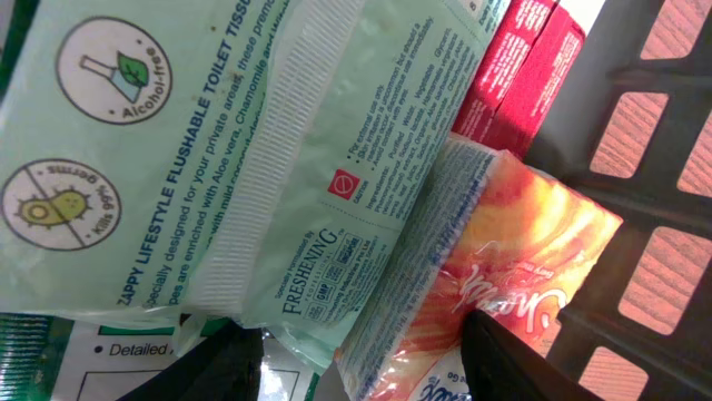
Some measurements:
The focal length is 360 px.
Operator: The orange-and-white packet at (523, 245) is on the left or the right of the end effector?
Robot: right
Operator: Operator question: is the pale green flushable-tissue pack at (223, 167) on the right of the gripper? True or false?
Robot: false
